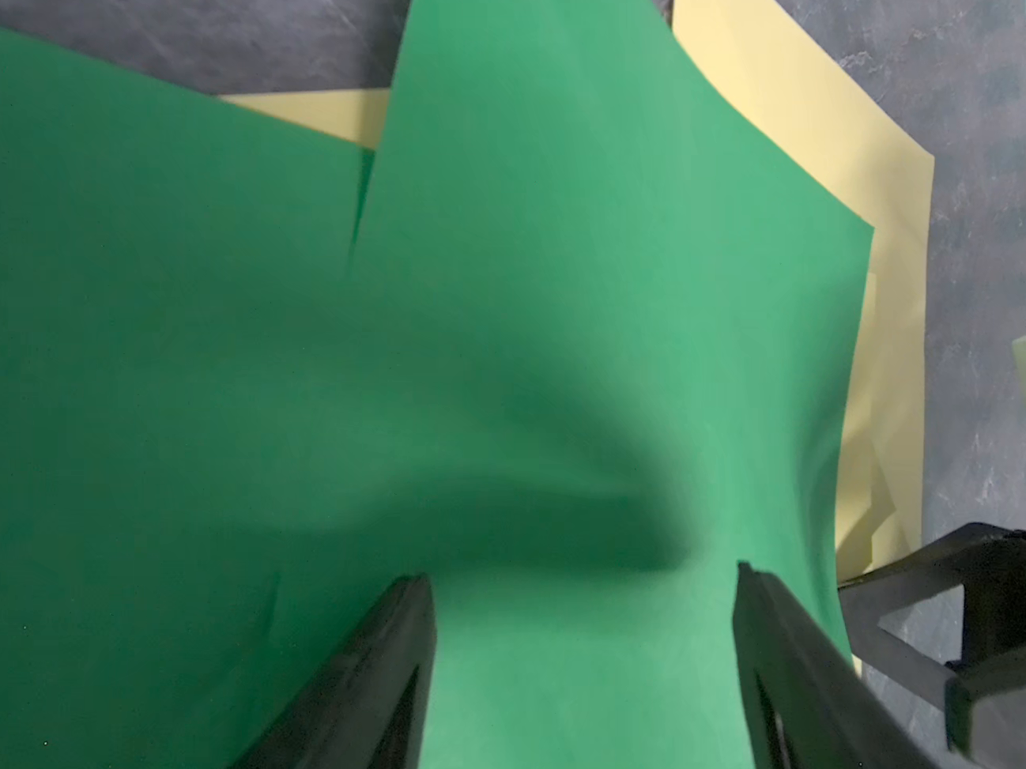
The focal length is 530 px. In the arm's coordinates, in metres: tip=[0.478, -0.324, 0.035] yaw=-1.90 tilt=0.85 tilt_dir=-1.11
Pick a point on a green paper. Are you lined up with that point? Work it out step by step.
Green paper: at (593, 231)
Going straight down, the gripper lands at: (519, 581)
Gap right in the image ~ 0.015 m
Gap up in the image ~ 0.070 m
Image right, in the arm's axes = (cos(yaw), sin(yaw)) = (cos(-1.90), sin(-1.90)) = (-0.323, -0.946)
Image up, in the arm's axes = (-sin(yaw), cos(yaw)) = (0.946, -0.323)
Move = gap right * image right + gap up * image up = 0.015 * (-0.323, -0.946) + 0.070 * (0.946, -0.323) = (0.061, -0.037) m
Goal = tip + move = (0.478, -0.324) + (0.061, -0.037) = (0.539, -0.361) m
Length of the move = sqrt(0.061**2 + (-0.037)**2) = 0.071 m
Lined up (within 0.02 m)? 0.071 >= 0.02, so no
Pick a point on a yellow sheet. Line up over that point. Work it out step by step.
Yellow sheet: at (762, 60)
Going straight down, the gripper lands at: (519, 581)
Gap right in the image ~ 0.089 m
Gap up in the image ~ 0.134 m
Image right, in the arm's axes = (cos(yaw), sin(yaw)) = (cos(-1.90), sin(-1.90)) = (-0.323, -0.946)
Image up, in the arm's axes = (-sin(yaw), cos(yaw)) = (0.946, -0.323)
Move = gap right * image right + gap up * image up = 0.089 * (-0.323, -0.946) + 0.134 * (0.946, -0.323) = (0.098, -0.127) m
Goal = tip + move = (0.478, -0.324) + (0.098, -0.127) = (0.576, -0.451) m
Length of the move = sqrt(0.098**2 + (-0.127)**2) = 0.160 m
Lined up already (within 0.02 m)? 0.160 >= 0.02, so no
